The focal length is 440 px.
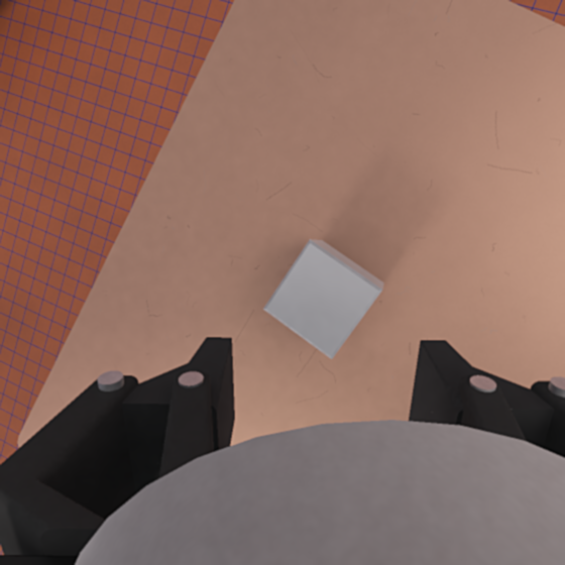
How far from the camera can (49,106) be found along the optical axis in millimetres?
240

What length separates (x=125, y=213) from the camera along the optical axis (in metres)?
0.234

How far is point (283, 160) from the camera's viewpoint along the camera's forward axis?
21.1cm

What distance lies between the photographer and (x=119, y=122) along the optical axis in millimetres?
231

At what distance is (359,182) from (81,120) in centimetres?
15.4

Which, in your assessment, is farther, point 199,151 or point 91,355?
point 91,355

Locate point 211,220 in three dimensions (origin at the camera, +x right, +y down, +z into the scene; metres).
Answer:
(-0.036, -0.032, 0.223)

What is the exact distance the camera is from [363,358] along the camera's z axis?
20.9 centimetres

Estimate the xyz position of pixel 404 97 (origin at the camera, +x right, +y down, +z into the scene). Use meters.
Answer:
(0.055, -0.083, 0.196)

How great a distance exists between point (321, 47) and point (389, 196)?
0.076 metres

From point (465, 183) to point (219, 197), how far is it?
0.116m

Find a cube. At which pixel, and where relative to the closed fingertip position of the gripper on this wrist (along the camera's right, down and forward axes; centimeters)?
(324, 297), offset (0.7, -1.8, 6.9)

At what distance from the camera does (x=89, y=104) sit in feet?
0.769

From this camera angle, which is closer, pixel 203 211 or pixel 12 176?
pixel 203 211

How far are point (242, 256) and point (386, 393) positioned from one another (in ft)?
0.318

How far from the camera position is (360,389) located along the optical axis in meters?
0.211

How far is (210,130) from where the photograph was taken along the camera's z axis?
0.219 meters

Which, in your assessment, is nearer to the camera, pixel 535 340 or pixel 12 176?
pixel 535 340
